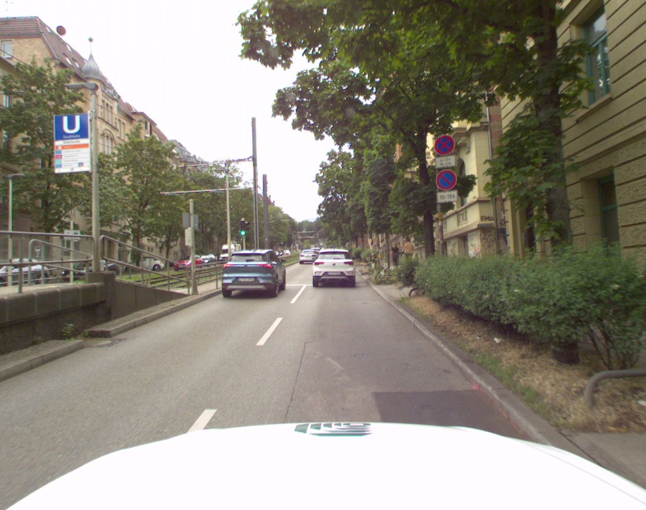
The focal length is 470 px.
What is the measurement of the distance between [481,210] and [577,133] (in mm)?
7062

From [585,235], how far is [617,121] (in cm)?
238

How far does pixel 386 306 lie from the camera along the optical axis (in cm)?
1235

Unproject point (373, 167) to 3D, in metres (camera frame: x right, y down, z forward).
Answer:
(2.22, -3.78, 20.38)

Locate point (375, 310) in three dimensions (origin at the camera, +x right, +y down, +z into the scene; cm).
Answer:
(133, 135, 1167)

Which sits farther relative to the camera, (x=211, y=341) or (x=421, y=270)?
(x=421, y=270)

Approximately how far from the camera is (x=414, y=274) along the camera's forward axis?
35.6ft

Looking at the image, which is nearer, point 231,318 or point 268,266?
point 231,318

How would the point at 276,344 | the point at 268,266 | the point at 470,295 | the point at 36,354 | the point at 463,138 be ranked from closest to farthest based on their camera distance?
the point at 470,295 < the point at 36,354 < the point at 276,344 < the point at 268,266 < the point at 463,138

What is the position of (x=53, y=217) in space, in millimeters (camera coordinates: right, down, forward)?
(-18029, -2508, 31431)

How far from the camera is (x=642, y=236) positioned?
791cm

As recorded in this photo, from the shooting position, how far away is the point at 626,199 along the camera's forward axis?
8272 mm

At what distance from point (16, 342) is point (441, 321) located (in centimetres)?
661

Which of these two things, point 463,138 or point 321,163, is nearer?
point 463,138

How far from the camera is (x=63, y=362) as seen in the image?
6574 millimetres

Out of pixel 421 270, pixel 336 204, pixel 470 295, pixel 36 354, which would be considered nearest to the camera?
pixel 470 295

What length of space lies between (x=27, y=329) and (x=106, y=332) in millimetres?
1640

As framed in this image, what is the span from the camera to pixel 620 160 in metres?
8.32

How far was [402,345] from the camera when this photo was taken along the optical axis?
7314 millimetres

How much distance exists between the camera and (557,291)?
396cm

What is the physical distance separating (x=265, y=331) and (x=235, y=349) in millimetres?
1615

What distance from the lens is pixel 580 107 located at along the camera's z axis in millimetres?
5033

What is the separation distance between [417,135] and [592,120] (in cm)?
377
